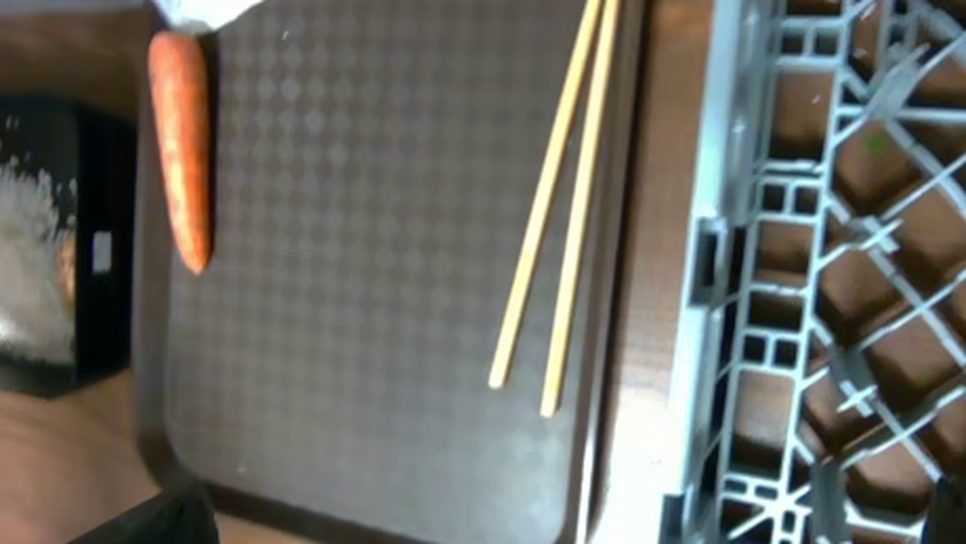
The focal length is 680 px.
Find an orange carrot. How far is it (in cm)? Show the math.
Location: (179, 89)
Opposite edges: (174, 33), (194, 272)
Span in the image = sqrt((194 - 174)**2 + (272 - 33)**2) = 240 px
Physical span ~ 13.6 cm
Distance from the camera = focal length * physical span / span in the image = 680 * 13.6 / 240 = 38.5 cm
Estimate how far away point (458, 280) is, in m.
0.360
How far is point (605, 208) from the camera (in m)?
0.330
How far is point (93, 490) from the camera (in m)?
0.463
